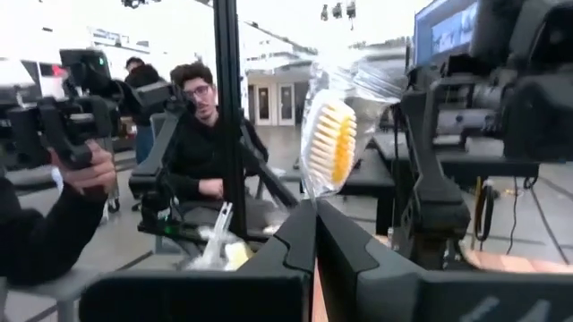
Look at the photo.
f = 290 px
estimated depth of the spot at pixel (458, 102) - 220mm
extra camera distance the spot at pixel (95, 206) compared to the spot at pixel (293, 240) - 469mm
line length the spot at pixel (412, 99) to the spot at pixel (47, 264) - 788mm
